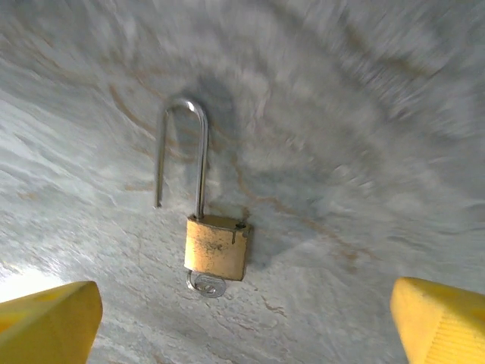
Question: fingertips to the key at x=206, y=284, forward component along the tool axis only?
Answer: around 5.0 cm

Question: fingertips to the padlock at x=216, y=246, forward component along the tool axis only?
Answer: around 4.0 cm

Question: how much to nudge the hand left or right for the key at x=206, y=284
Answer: 2.1 cm to the left

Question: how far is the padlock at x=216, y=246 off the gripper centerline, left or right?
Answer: 1.3 cm to the left

